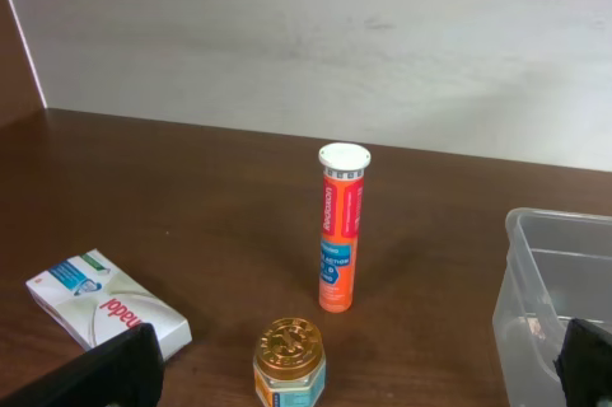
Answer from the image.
Operator: If the photo were read like a map with north at the top, which of the small orange bottle seen at (342, 157) or the gold-capped jar would be further south?
Robot: the gold-capped jar
Operator: With y measured downward from the top of the image, whose center has the lower y number, the gold-capped jar or the small orange bottle seen at (342, 157)?
Robot: the small orange bottle
